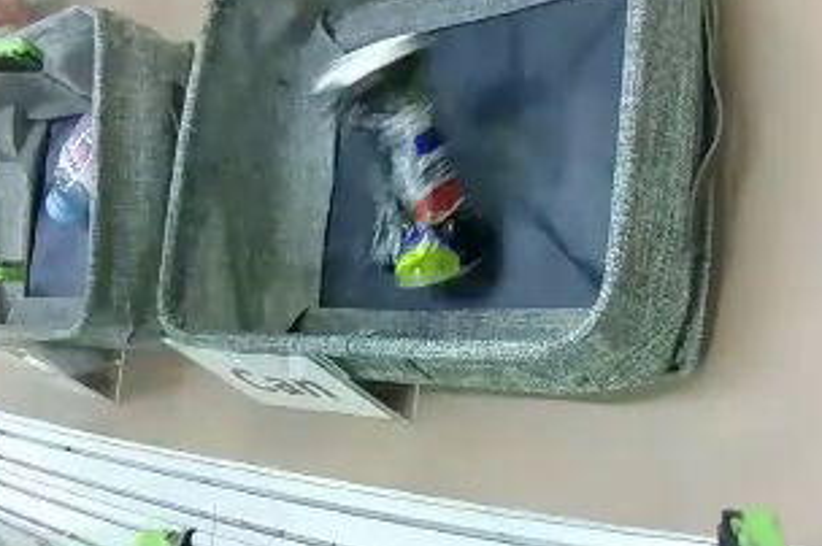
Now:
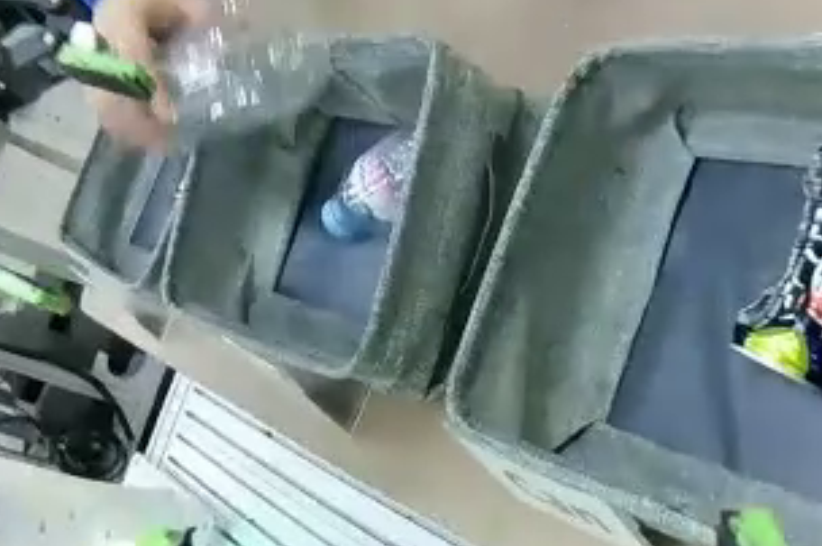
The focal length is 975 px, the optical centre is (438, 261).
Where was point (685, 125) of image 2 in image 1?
[332, 26]
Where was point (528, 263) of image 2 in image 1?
[210, 178]
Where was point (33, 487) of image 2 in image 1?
out of view
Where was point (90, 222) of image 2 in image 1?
out of view
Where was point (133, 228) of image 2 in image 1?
out of view
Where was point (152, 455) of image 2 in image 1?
out of view
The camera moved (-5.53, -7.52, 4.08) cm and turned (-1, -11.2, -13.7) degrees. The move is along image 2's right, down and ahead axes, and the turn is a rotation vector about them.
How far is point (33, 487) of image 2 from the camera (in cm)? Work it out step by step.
In image 1: out of view, so can't triangulate
Depth ≈ 96.7 cm
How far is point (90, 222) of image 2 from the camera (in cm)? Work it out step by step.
In image 1: out of view, so can't triangulate
Depth ≈ 107.6 cm
